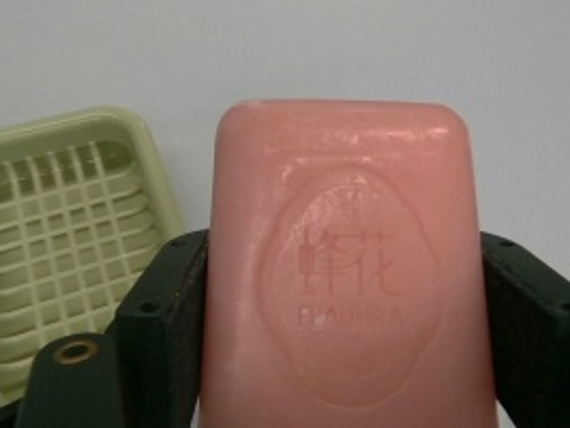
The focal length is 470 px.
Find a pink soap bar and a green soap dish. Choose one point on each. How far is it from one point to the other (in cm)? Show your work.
Pink soap bar: at (348, 399), depth ≈ 7.6 cm
Green soap dish: at (58, 215), depth ≈ 19.1 cm
Gap in the image plane ≈ 11.0 cm
Depth gap = 19.1 - 7.6 = 11.5 cm
Straight-line distance = √(gap in the image plane² + depth gap²) = √(11.0² + 11.5²) = 15.9 cm
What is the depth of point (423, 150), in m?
0.085
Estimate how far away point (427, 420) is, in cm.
7.5
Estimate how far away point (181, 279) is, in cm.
7.8
